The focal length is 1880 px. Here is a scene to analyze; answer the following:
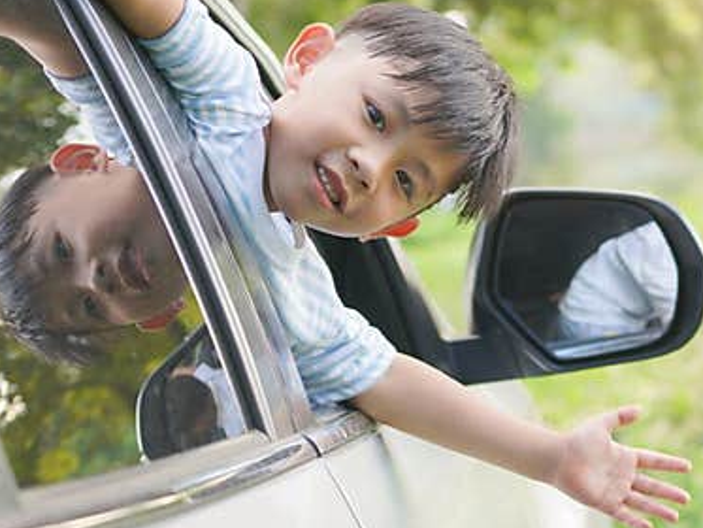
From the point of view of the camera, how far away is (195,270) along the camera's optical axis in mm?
1899

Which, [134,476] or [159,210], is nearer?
[134,476]

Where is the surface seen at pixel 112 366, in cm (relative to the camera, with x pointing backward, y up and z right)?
(-178, -10, -22)

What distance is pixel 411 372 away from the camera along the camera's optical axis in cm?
208

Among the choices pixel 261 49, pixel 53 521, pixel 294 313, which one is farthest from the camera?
pixel 261 49

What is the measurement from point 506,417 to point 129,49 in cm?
55

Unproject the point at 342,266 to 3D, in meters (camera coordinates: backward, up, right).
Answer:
(-2.65, 0.00, -0.01)

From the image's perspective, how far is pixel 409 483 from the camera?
6.78ft

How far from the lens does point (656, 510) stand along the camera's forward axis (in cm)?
196

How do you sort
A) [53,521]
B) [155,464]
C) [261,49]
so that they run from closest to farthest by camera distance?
[53,521]
[155,464]
[261,49]

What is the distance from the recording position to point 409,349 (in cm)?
262

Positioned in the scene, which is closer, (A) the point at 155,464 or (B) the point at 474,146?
(A) the point at 155,464

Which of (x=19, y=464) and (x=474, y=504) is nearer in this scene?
(x=19, y=464)

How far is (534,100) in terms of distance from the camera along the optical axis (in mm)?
44024

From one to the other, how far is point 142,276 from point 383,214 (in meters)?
0.37

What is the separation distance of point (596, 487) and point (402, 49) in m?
0.55

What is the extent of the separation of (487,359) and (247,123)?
0.69 meters

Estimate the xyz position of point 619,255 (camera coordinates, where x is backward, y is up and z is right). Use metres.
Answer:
(-2.68, 0.01, 0.38)

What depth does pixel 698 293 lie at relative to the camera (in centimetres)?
256

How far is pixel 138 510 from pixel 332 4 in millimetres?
23174

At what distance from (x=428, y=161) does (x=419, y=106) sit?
0.07 meters

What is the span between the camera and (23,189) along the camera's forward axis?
5.98 feet

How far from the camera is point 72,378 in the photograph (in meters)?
1.70
